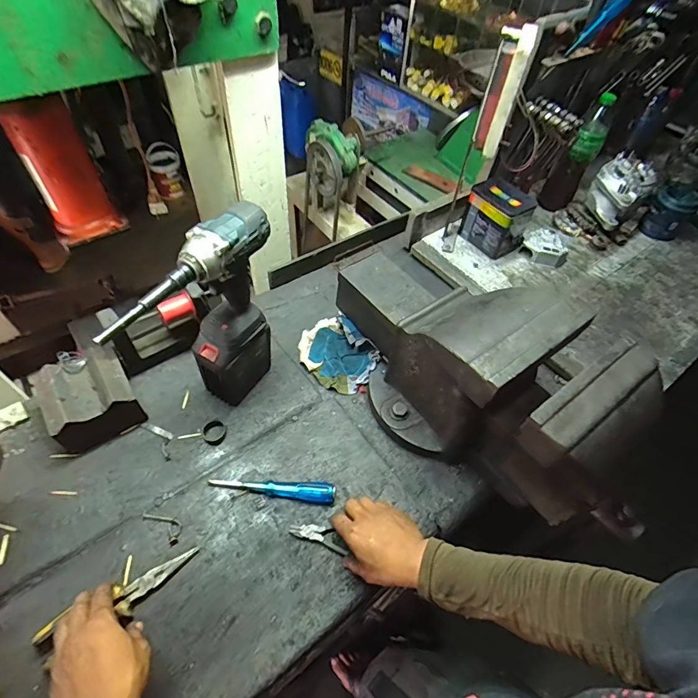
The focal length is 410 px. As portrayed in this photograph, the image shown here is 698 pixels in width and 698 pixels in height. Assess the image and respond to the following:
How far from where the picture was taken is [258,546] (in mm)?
601

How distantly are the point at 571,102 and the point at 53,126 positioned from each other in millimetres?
1061

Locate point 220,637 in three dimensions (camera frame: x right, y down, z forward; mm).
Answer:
(-169, 378, 536)

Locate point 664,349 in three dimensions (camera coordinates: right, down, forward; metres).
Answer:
(0.651, 0.001, 0.845)

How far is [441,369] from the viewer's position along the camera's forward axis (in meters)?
0.550

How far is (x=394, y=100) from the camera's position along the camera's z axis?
1.706 m

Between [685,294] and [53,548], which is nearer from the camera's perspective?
[53,548]

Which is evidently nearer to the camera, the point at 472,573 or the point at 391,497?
the point at 472,573

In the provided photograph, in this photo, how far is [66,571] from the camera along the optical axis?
0.564 m

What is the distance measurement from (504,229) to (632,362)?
1.690ft

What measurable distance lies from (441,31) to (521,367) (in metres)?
1.479

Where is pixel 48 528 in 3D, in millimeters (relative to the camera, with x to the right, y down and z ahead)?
(-434, 260, 591)

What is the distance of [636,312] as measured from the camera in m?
0.906

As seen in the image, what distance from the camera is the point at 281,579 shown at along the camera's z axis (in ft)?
1.895

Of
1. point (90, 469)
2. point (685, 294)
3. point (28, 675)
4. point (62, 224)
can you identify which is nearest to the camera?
point (28, 675)

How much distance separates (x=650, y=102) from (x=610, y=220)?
1.338 ft

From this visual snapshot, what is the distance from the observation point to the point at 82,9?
1.649 feet

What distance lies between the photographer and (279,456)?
0.684 meters

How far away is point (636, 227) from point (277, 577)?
1158 mm

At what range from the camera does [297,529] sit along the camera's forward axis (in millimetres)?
609

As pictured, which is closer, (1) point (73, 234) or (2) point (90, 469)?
(2) point (90, 469)

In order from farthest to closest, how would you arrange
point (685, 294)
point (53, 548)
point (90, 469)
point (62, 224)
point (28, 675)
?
point (685, 294), point (62, 224), point (90, 469), point (53, 548), point (28, 675)

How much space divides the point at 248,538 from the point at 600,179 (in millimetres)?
1105
